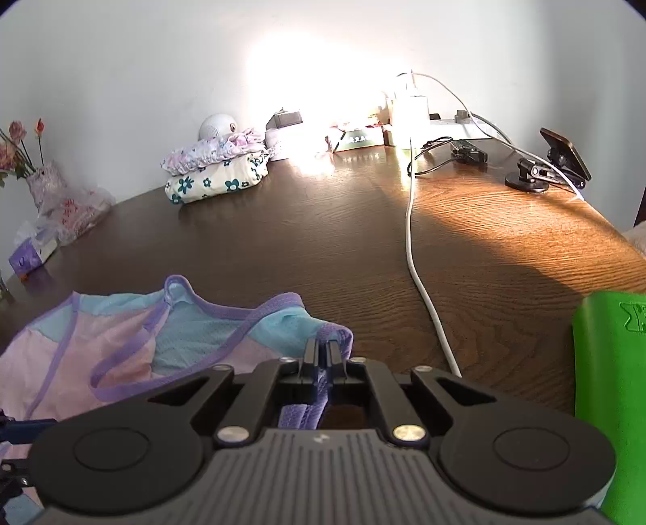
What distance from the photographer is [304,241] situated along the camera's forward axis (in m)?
0.293

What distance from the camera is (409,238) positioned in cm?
25.4

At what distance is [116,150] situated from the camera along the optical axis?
0.646 meters

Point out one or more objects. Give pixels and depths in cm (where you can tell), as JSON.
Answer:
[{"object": "white cable", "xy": [418, 280]}, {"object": "worktop", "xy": [363, 250], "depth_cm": 26.0}]

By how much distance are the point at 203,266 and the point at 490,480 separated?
1.001 ft

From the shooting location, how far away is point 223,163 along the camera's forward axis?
441 millimetres

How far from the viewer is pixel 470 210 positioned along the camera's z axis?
280 millimetres

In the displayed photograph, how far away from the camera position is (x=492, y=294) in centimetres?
18.7

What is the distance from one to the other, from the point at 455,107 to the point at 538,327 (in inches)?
21.91

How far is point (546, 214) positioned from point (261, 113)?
1.910 ft

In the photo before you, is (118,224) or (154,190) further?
(154,190)

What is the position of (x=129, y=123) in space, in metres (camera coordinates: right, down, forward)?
(-0.511, -0.401, 0.599)

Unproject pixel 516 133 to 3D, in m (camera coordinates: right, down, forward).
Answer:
(0.441, -0.325, 0.535)

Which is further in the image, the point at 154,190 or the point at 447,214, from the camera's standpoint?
the point at 154,190

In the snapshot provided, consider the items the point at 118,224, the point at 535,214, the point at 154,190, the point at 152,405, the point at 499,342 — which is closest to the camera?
the point at 152,405

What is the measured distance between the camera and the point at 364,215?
1.026 ft

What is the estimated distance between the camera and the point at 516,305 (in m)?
0.175

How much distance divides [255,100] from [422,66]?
1.196 feet
